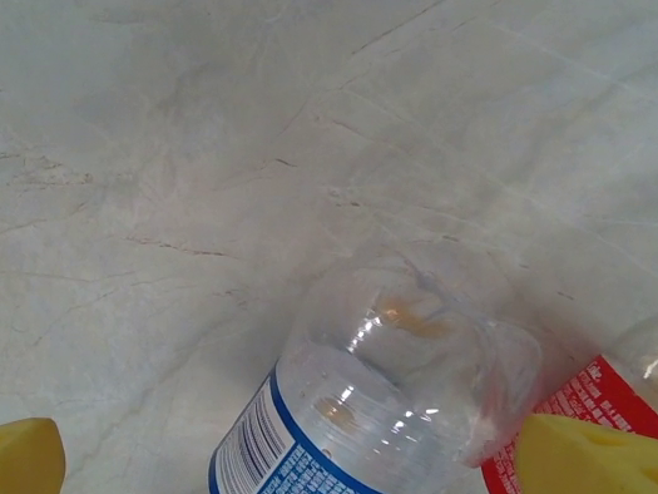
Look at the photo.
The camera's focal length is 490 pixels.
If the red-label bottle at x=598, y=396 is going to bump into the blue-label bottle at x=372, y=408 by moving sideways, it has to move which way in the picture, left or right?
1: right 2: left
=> 2
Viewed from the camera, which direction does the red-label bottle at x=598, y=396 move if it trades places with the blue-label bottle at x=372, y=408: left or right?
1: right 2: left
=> 2
